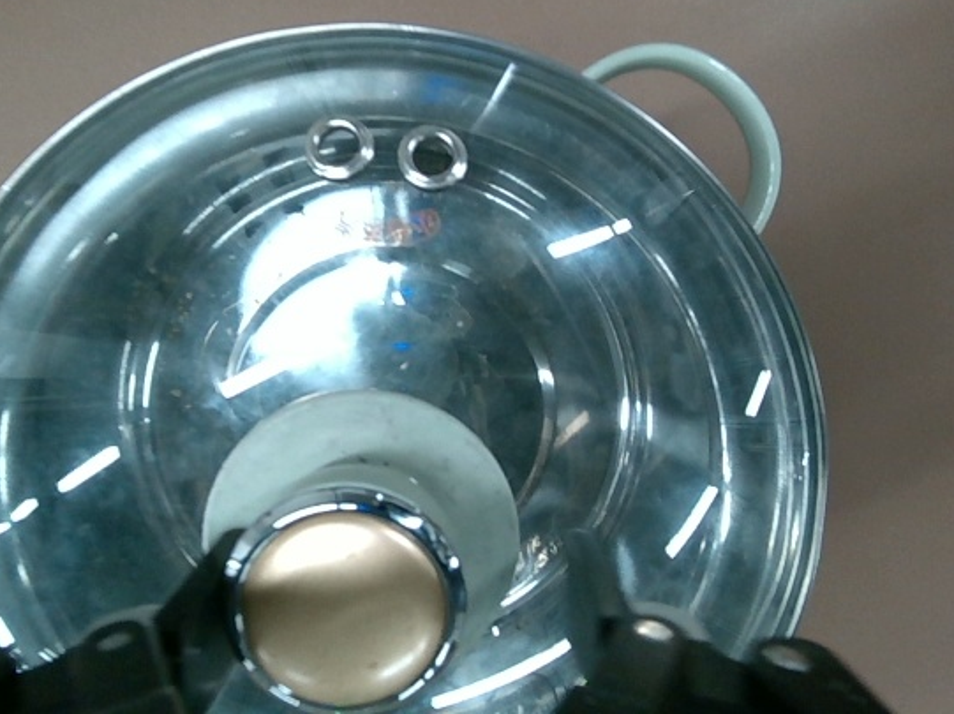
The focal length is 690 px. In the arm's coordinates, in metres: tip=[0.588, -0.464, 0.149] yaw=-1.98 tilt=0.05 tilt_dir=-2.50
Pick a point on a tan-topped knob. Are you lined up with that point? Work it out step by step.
Tan-topped knob: at (348, 607)
Where the gripper would land: (410, 556)
Error right in the picture ~ -0.010 m
Error up in the picture ~ 0.011 m (as if seen from straight overhead; perspective puts the point's pixel below the landing spot)
Picture right, in the arm's axes = (cos(yaw), sin(yaw)) = (cos(-1.98), sin(-1.98)) = (-0.398, -0.917)
Picture up, in the arm's axes = (-sin(yaw), cos(yaw)) = (0.917, -0.398)
Move = error right * picture right + error up * picture up = -0.010 * (-0.398, -0.917) + 0.011 * (0.917, -0.398) = (0.014, 0.005) m
Goal = tip + move = (0.588, -0.464) + (0.014, 0.005) = (0.602, -0.459) m
Distance to move = sqrt(0.014**2 + 0.005**2) = 0.015 m
Lined up (within 0.02 m)? 0.015 < 0.02, so yes
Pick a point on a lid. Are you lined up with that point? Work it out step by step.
Lid: at (413, 274)
Where the gripper would land: (410, 556)
Error right in the picture ~ 0.002 m
Error up in the picture ~ 0.065 m
Picture right, in the arm's axes = (cos(yaw), sin(yaw)) = (cos(-1.98), sin(-1.98)) = (-0.398, -0.917)
Picture up, in the arm's axes = (-sin(yaw), cos(yaw)) = (0.917, -0.398)
Move = error right * picture right + error up * picture up = 0.002 * (-0.398, -0.917) + 0.065 * (0.917, -0.398) = (0.059, -0.028) m
Goal = tip + move = (0.588, -0.464) + (0.059, -0.028) = (0.647, -0.492) m
Distance to move = sqrt(0.059**2 + (-0.028)**2) = 0.065 m
Lined up (within 0.02 m)? 0.065 >= 0.02, so no
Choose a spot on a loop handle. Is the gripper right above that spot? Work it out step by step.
Loop handle: at (732, 101)
Where the gripper would land: (410, 556)
Error right in the picture ~ 0.108 m
Error up in the picture ~ 0.119 m
Picture right, in the arm's axes = (cos(yaw), sin(yaw)) = (cos(-1.98), sin(-1.98)) = (-0.398, -0.917)
Picture up, in the arm's axes = (-sin(yaw), cos(yaw)) = (0.917, -0.398)
Move = error right * picture right + error up * picture up = 0.108 * (-0.398, -0.917) + 0.119 * (0.917, -0.398) = (0.066, -0.146) m
Goal = tip + move = (0.588, -0.464) + (0.066, -0.146) = (0.654, -0.610) m
Distance to move = sqrt(0.066**2 + (-0.146)**2) = 0.160 m
Lined up (within 0.02 m)? 0.160 >= 0.02, so no
